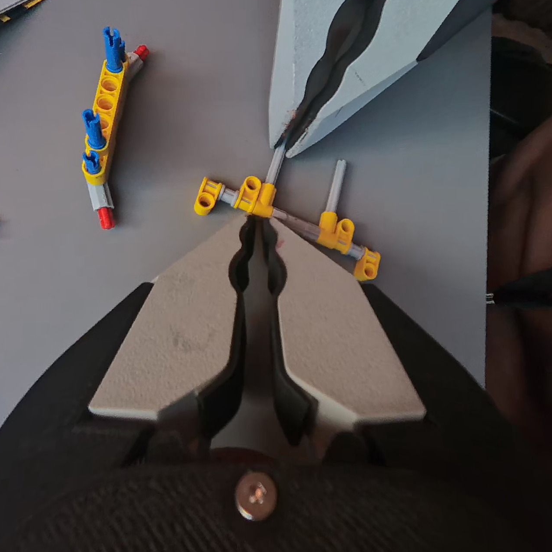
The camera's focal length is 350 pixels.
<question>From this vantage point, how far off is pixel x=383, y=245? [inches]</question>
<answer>Roughly 7.1 in.</answer>
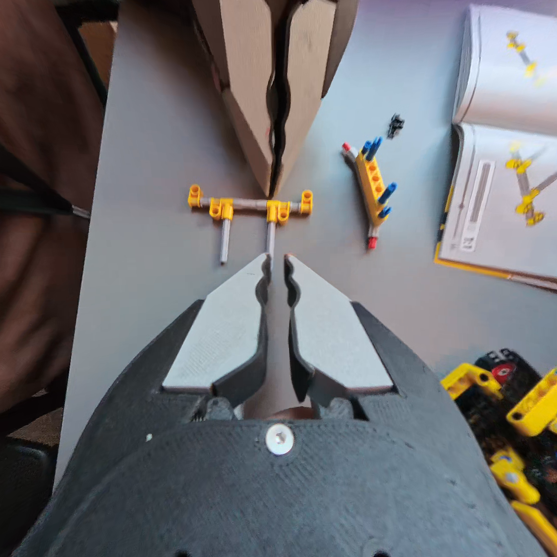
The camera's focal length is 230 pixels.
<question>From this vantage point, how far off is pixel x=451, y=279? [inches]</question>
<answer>Roughly 6.3 in.</answer>
